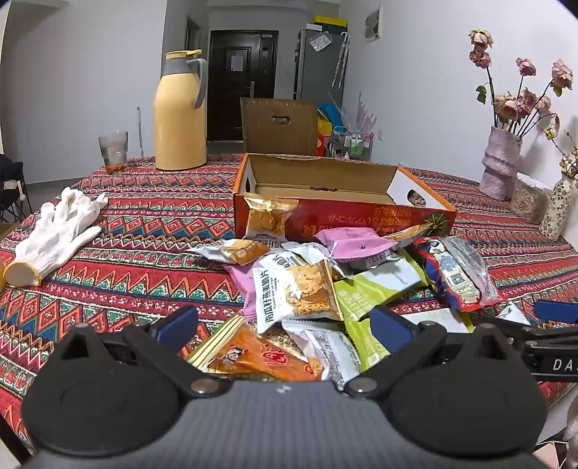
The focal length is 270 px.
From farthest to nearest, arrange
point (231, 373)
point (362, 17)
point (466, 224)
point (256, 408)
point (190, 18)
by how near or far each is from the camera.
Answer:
1. point (190, 18)
2. point (362, 17)
3. point (466, 224)
4. point (231, 373)
5. point (256, 408)

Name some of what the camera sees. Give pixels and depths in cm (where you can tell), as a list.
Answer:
- glass (114,152)
- white glove (54,238): 29.8 cm
- yellow thermos jug (181,115): 56.7 cm
- orange packet (260,357): 17.5 cm
- white oat-crisp packet (293,292): 22.6 cm
- open red cardboard box (343,213): 33.7 cm

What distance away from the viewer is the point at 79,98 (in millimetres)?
2065

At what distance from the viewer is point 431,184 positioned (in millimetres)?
725

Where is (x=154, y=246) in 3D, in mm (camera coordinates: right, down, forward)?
(-175, 8, 334)

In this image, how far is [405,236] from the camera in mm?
314

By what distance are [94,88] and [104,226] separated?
9.741ft

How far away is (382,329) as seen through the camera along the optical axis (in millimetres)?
124

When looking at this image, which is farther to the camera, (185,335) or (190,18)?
(190,18)

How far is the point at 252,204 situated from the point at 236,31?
5.00 meters

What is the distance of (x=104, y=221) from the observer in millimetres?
386

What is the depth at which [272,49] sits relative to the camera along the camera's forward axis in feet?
12.80

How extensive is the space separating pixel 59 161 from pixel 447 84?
154.21 inches

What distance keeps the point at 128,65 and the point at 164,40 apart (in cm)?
45.1

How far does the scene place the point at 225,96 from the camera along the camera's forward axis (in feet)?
14.09

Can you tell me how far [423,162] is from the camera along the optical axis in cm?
139.5

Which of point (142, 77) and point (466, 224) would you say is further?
point (142, 77)

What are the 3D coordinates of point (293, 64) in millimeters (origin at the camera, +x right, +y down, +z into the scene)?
(157, -3153, 4070)
